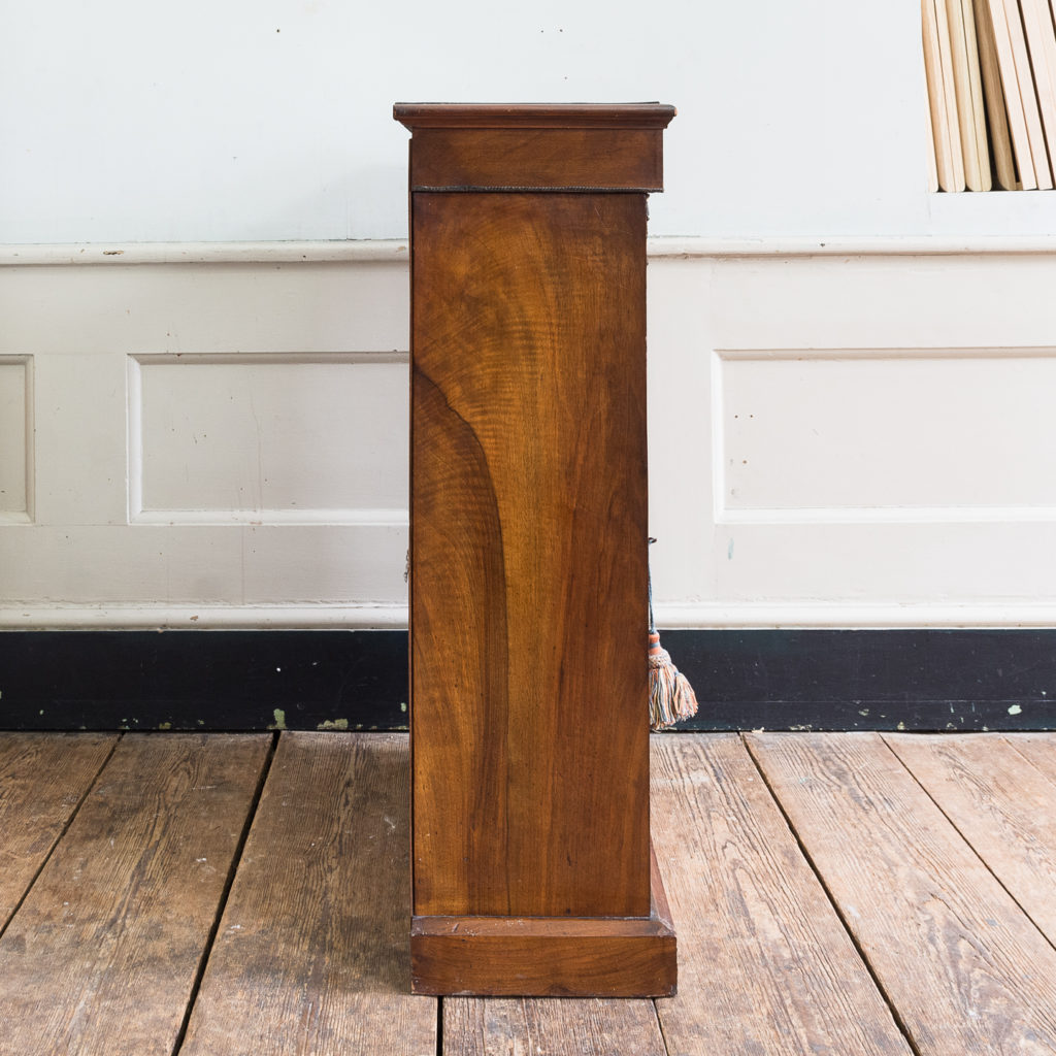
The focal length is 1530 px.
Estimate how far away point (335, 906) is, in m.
1.93
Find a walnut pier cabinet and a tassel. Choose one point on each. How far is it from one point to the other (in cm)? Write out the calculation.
Walnut pier cabinet: at (528, 554), depth ≈ 173.8 cm
Tassel: at (667, 685), depth ≈ 188.6 cm
Difference in the image plane ≈ 23.8 cm
Depth difference = 188.6 - 173.8 = 14.8 cm
Straight-line distance = √(difference in the image plane² + depth difference²) = √(23.8² + 14.8²) = 28.0 cm
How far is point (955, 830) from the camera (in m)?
2.15
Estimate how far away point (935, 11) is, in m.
2.54
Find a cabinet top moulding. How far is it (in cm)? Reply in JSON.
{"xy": [536, 144], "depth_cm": 169.6}
